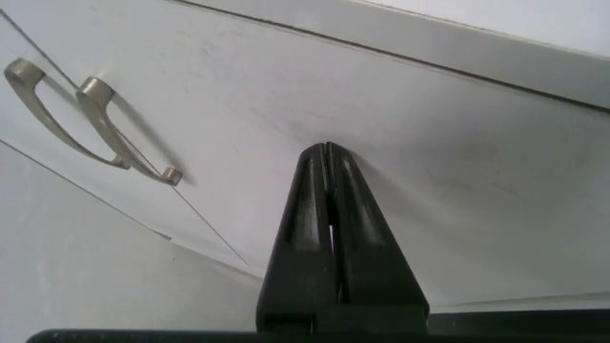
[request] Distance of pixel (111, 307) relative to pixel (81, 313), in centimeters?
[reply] 7.1 centimeters
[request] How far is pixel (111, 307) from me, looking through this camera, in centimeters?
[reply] 80.7 centimeters
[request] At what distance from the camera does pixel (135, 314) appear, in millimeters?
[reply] 808 millimeters
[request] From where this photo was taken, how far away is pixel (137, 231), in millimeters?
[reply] 875 millimeters
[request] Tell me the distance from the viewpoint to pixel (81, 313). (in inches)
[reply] 31.1 inches
